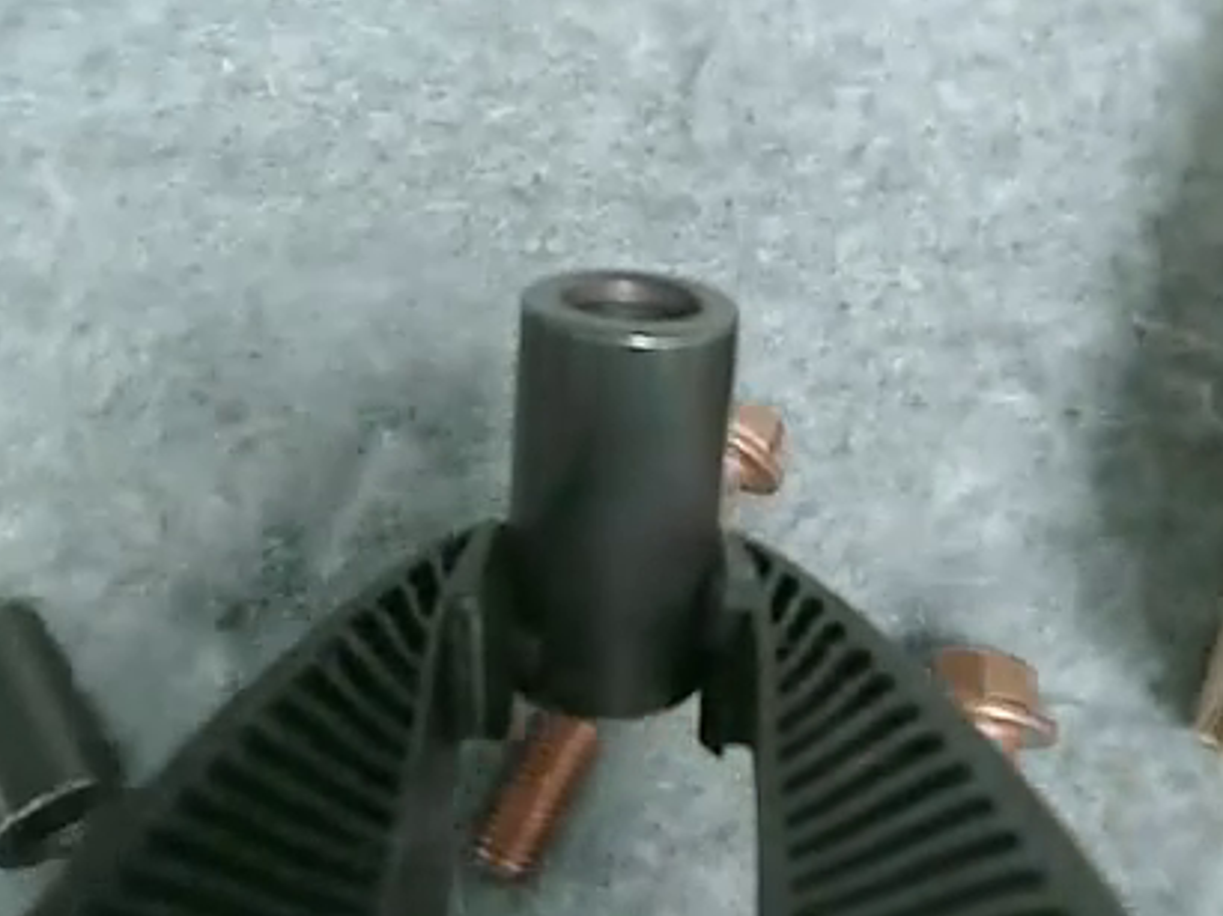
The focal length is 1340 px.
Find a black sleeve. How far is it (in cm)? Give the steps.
Pixel: (621, 401)
Endpoints: (601, 718), (633, 269)
Size in pixels = √((633 − 601)² + (718 − 269)²) = 450 px
True size ≈ 4.1 cm
Depth = focal length × true size / size in pixels = 1340 × 4.1 / 450 = 12.2 cm
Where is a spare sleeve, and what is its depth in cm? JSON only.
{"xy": [13, 729], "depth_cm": 18.6}
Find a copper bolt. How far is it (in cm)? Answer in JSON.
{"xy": [538, 792], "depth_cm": 17.9}
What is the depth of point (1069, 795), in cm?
17.6
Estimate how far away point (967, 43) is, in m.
0.253
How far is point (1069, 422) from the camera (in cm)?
20.6
